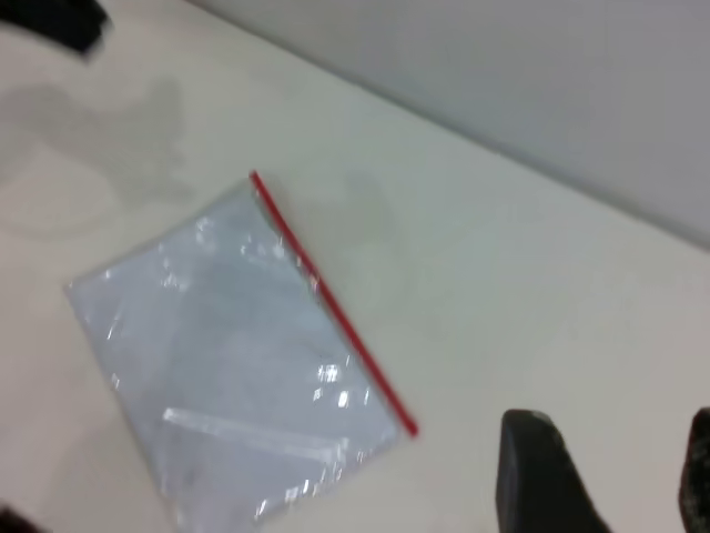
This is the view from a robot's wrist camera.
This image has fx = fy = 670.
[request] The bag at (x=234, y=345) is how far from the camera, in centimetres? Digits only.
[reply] 67
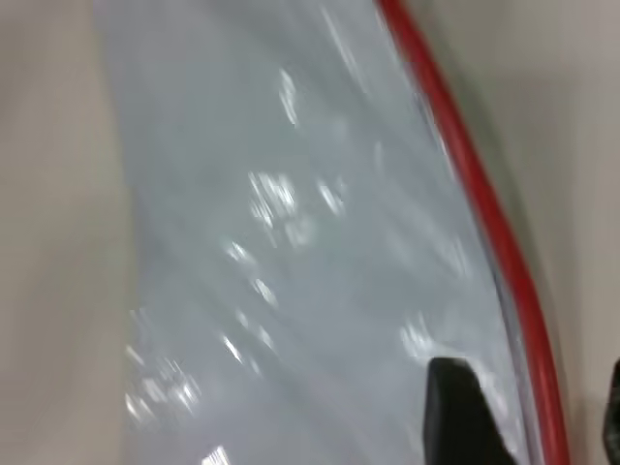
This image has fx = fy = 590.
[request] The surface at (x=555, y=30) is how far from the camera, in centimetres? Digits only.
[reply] 24
